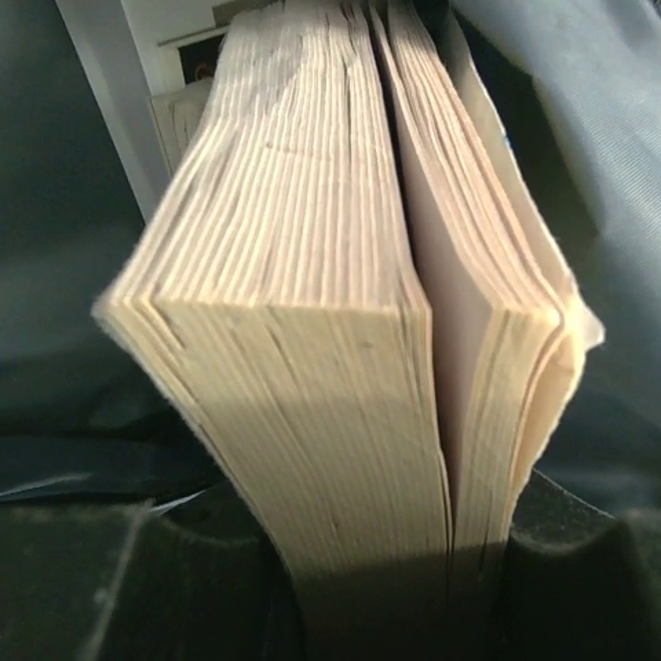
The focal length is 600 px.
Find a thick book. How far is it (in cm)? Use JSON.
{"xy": [340, 306], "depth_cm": 5.3}
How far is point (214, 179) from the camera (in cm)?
6.7
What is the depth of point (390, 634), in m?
0.077
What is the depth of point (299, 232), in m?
0.061
